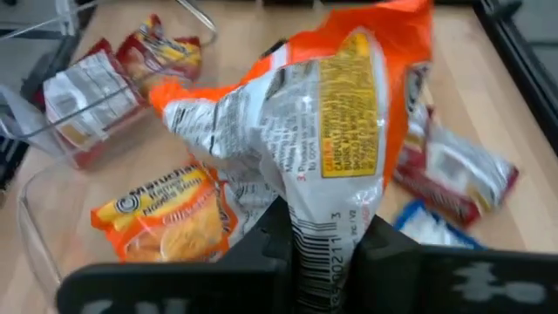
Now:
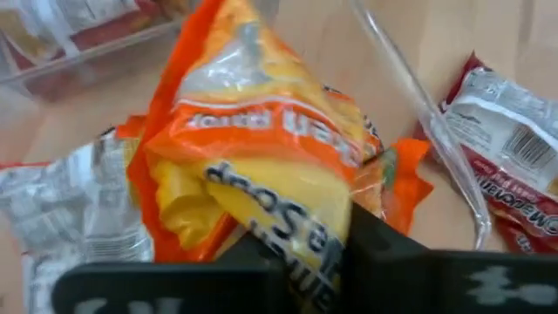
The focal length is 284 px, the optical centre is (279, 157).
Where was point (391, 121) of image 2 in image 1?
hidden
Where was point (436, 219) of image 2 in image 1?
hidden
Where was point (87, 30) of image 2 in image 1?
[112, 123]
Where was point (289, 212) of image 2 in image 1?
moved
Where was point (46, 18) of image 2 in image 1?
[89, 122]
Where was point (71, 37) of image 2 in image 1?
[103, 129]
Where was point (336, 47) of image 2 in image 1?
hidden
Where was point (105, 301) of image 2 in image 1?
on the gripper
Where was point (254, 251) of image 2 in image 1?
on the gripper
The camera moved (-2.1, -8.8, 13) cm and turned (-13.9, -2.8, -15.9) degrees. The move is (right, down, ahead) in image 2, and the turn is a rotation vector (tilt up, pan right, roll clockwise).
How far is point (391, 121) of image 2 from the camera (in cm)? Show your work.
Same point in image 1: hidden, so can't triangulate
Depth ~ 23.9 cm
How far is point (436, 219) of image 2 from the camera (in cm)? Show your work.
Same point in image 1: hidden, so can't triangulate
Depth ~ 22.3 cm
